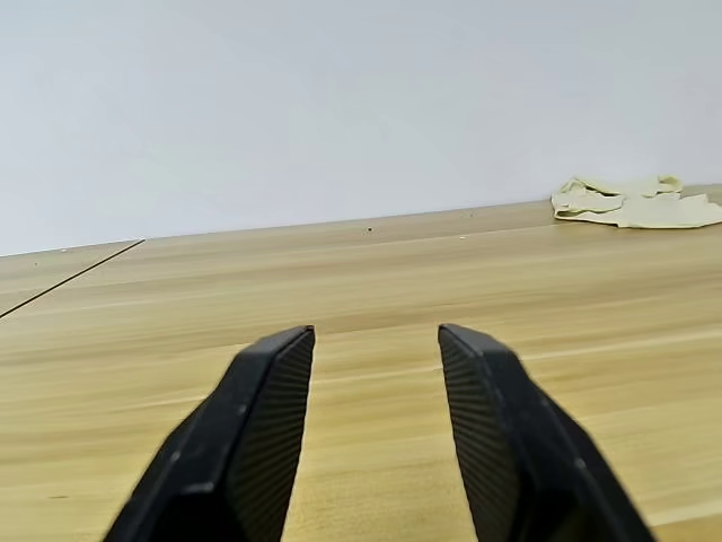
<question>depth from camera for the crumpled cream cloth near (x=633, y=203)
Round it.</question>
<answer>about 55 centimeters</answer>
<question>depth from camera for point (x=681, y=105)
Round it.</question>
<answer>about 59 centimeters</answer>
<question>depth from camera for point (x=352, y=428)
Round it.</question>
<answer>about 20 centimeters</answer>
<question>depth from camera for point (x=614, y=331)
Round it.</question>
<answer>about 27 centimeters</answer>
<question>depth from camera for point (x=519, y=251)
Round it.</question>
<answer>about 44 centimeters</answer>
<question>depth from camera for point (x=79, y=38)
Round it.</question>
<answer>about 51 centimeters</answer>
